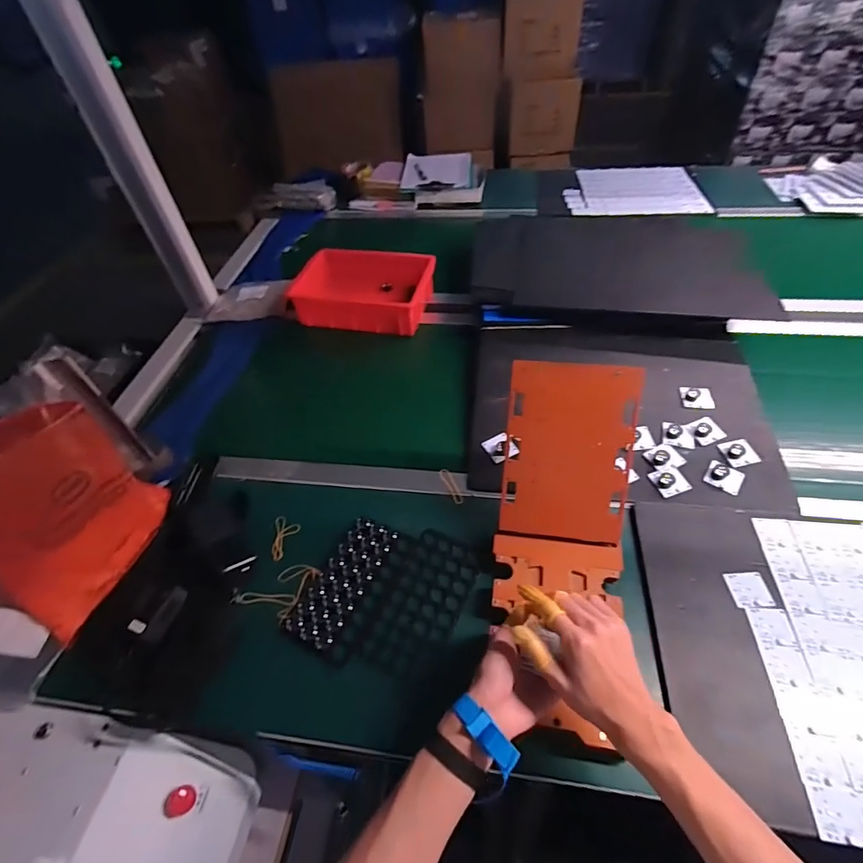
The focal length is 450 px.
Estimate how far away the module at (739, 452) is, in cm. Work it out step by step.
Endpoints: (717, 446), (761, 460)
Actual span ≈ 7.5 cm
Span in pixels = √((761 - 717)² + (460 - 446)²) = 46 px
Depth = focal length × actual span / span in pixels = 450 × 7.5 / 46 = 73.4 cm
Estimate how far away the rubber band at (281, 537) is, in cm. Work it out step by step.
Endpoints: (292, 523), (274, 561)
Actual span ≈ 6.6 cm
Span in pixels = √((292 - 274)² + (561 - 523)²) = 42 px
Depth = focal length × actual span / span in pixels = 450 × 6.6 / 42 = 70.7 cm
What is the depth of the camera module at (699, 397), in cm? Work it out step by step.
Endpoints: (679, 397), (713, 399)
Actual span ≈ 6.0 cm
Span in pixels = √((713 - 679)² + (399 - 397)²) = 34 px
Depth = focal length × actual span / span in pixels = 450 × 6.0 / 34 = 79.4 cm
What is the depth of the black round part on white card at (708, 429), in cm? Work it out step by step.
Endpoints: (684, 426), (726, 437)
Actual span ≈ 7.4 cm
Span in pixels = √((726 - 684)² + (437 - 426)²) = 43 px
Depth = focal length × actual span / span in pixels = 450 × 7.4 / 43 = 77.4 cm
